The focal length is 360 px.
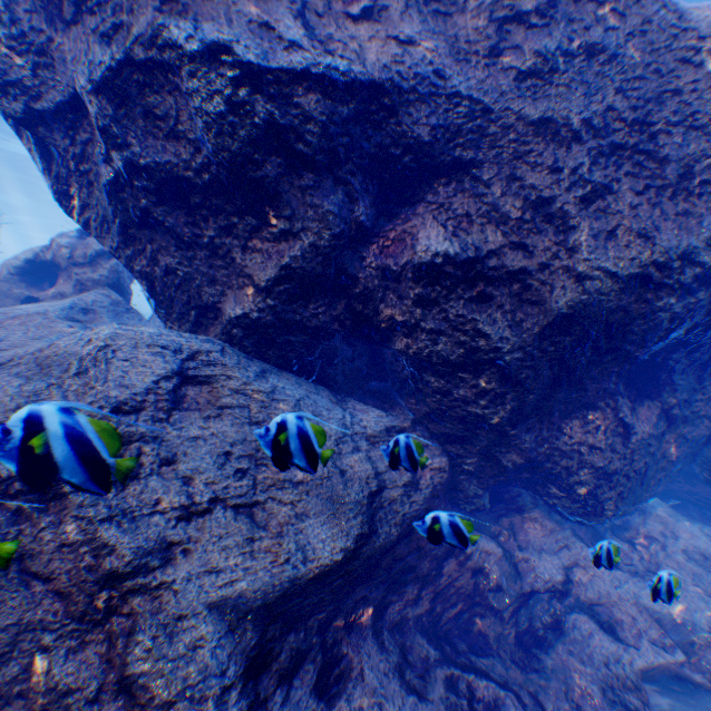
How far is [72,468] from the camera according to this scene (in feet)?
6.91

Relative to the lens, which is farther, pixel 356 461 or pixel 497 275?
pixel 356 461

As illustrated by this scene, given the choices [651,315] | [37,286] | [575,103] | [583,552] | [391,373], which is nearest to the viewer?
[575,103]

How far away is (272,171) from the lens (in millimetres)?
2985

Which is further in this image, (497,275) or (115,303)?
(115,303)

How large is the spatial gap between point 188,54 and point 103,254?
165 inches

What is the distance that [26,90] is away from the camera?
3115mm

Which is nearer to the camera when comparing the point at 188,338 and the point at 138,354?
the point at 138,354

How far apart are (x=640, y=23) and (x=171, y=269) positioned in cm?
482

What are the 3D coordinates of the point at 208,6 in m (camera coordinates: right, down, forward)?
(-1.14, -2.72, 2.78)

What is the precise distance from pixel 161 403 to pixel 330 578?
6.92ft

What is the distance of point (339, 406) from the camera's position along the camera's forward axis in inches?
168

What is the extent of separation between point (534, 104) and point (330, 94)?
1826 millimetres

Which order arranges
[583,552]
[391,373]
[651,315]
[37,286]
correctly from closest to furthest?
[651,315], [391,373], [583,552], [37,286]

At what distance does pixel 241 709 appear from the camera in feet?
7.89

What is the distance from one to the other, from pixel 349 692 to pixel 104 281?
6.27 metres

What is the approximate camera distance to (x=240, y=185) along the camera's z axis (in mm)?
3108

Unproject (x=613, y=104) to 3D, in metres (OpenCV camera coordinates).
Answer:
(2.29, -2.23, 3.16)

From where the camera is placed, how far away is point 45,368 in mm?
3091

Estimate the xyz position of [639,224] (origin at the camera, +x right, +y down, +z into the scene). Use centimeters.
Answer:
(250, -115, 314)

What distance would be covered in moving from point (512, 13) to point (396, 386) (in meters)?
3.89

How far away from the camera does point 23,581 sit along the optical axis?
8.43 feet

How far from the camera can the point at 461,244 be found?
324cm
